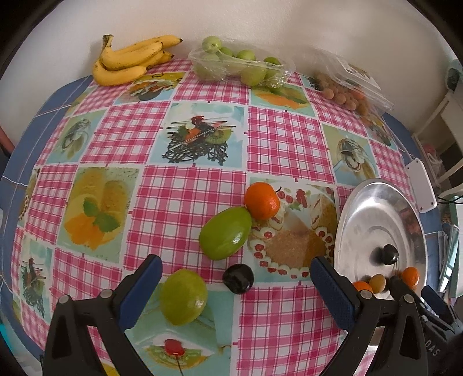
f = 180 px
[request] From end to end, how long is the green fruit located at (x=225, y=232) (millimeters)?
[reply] 51 mm end to end.
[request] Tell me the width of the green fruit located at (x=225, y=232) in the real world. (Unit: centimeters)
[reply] Looks like 3.4 cm.
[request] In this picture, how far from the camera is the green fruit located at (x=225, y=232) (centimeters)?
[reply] Around 14.3 cm.
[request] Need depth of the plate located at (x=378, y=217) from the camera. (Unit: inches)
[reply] That's 7.8 in.
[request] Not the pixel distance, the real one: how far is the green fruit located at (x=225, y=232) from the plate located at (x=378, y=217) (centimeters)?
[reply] I'd say 22.7 cm.
